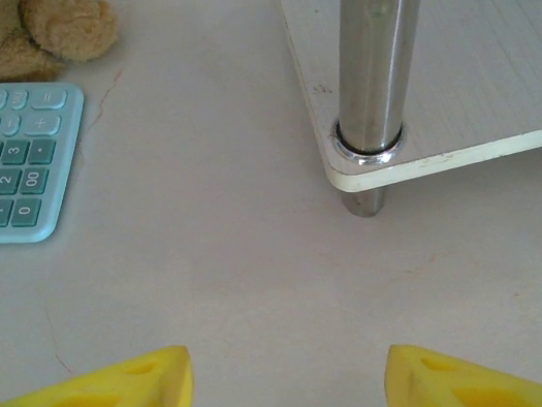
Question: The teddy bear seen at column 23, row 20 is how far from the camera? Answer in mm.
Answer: 292 millimeters

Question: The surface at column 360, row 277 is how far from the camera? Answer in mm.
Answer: 212 millimeters

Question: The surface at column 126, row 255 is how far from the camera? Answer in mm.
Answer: 241 millimeters

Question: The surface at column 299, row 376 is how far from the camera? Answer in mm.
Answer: 197 millimeters

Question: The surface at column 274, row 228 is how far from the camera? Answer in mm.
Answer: 232 millimeters

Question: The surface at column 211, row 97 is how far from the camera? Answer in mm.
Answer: 281 millimeters

